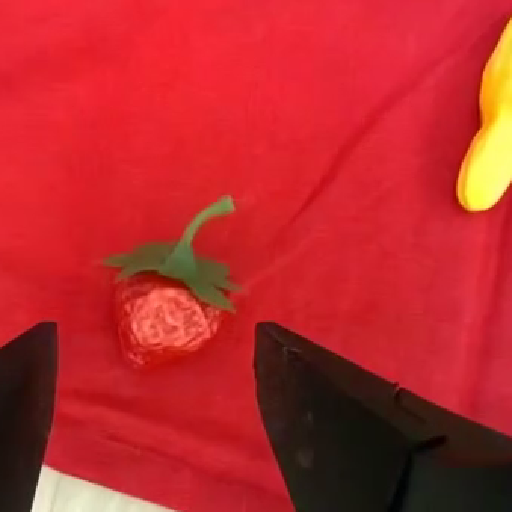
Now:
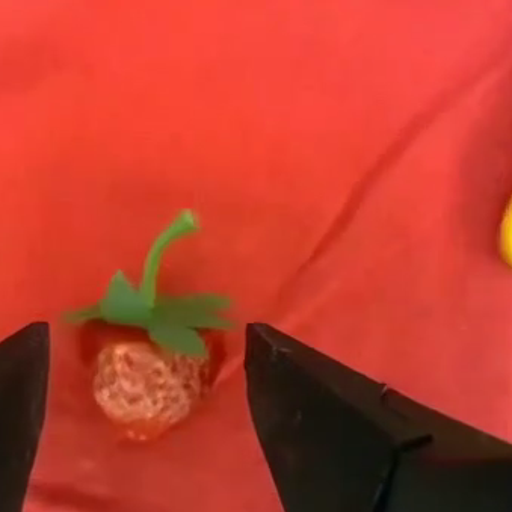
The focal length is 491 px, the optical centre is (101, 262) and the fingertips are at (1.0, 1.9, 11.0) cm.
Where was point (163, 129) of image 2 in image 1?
[186, 109]
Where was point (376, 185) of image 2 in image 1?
[355, 150]
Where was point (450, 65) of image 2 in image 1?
[418, 52]
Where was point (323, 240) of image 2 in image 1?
[312, 195]
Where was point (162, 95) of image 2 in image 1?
[185, 83]
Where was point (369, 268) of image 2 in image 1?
[348, 215]
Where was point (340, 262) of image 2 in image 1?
[325, 211]
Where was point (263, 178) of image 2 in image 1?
[264, 147]
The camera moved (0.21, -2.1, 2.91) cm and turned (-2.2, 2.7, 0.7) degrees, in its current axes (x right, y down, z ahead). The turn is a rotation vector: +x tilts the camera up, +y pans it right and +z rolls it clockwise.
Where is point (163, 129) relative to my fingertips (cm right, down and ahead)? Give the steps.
Match in image 1: (186, 109)
Lens distortion: small
With the camera's turn undone = (186, 109) rotated by (2.2, -2.7, -0.7) degrees = (161, 88)
Shift in y = 88 - 129 = -41 px
Pixels from centre = 88 - 262 = -174 px
Depth = (focal length * move down - pixels from centre * move ahead) / shift = (491 * (-2.1) - (-174) * 2.91) / (-41) = (-1031.1 - (-506.34)) / (-41) = -524.76 / (-41) = 12.8 cm
Right of the camera = (x - centre x) * depth / focal length = (163 - 101) * 12.8 / 491 = 1.6 cm
Down from the camera = (y - centre y) * depth / focal length = (129 - 262) * 12.8 / 491 = -3.5 cm
From the fingertips = (right, down, depth) - fingertips = (1.6, -3.5, 12.8) - (1.0, 1.9, 11.0) = (0.6, -5.4, 1.8) cm
Would closing now pinch that exact spot? no
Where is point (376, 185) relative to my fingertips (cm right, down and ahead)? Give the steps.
Match in image 1: (355, 150)
Lens distortion: small
With the camera's turn undone = (355, 150) rotated by (2.2, -2.7, -0.7) degrees = (327, 130)
Shift in y = 130 - 185 = -55 px
Pixels from centre = 130 - 262 = -132 px
Depth = (focal length * move down - pixels from centre * move ahead) / shift = (491 * (-2.1) - (-132) * 2.91) / (-55) = (-1031.1 - (-384.12)) / (-55) = -646.98 / (-55) = 11.8 cm
Right of the camera = (x - centre x) * depth / focal length = (376 - 101) * 11.8 / 491 = 6.6 cm
Down from the camera = (y - centre y) * depth / focal length = (185 - 262) * 11.8 / 491 = -1.9 cm
From the fingertips = (right, down, depth) - fingertips = (6.6, -1.9, 11.8) - (1.0, 1.9, 11.0) = (5.6, -3.8, 0.8) cm
Would closing now pinch that exact spot? no
